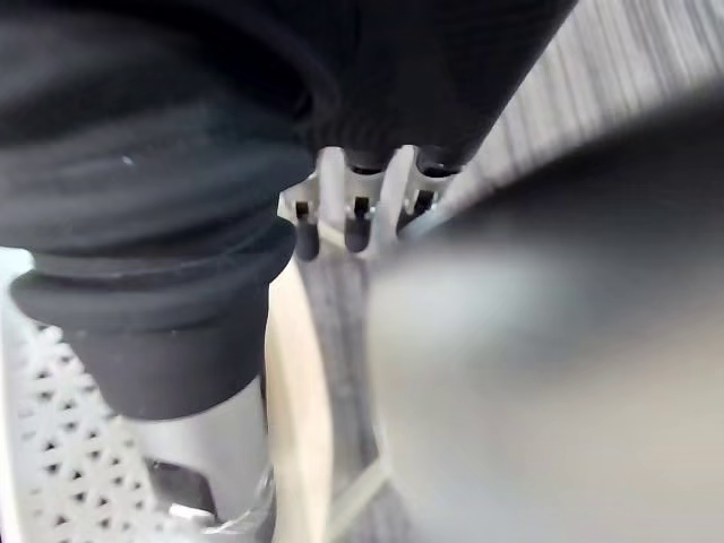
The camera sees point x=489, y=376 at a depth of 16 cm.
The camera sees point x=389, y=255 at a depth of 19 cm.
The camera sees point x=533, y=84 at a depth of 59 cm.
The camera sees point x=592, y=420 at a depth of 15 cm.
